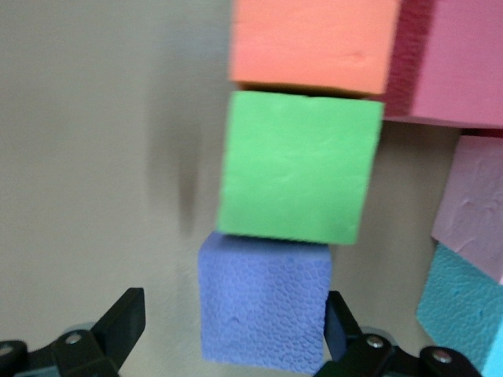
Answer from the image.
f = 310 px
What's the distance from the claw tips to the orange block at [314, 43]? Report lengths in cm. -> 13.2 centimeters
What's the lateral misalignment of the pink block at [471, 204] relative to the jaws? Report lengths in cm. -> Right by 12.4 centimeters
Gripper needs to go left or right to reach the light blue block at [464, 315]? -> Right
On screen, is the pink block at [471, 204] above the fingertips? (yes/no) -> Yes
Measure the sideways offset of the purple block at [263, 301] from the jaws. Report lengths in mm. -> Right by 15 millimeters
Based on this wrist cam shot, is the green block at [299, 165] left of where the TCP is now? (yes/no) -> No
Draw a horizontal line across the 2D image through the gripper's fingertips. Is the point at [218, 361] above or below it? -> Below
